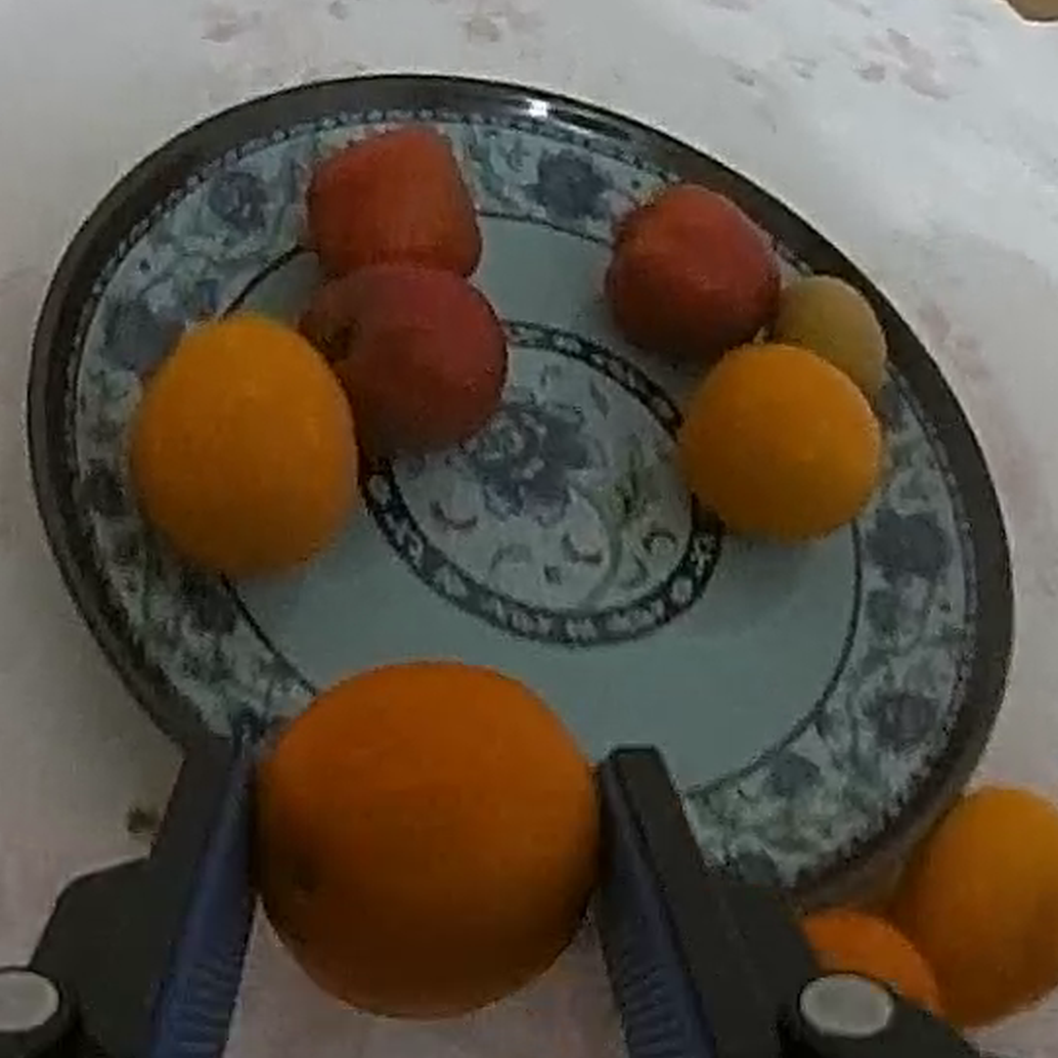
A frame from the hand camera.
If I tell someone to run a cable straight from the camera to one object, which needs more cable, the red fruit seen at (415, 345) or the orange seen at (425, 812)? the red fruit
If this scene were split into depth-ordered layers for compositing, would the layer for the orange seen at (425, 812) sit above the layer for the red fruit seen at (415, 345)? yes
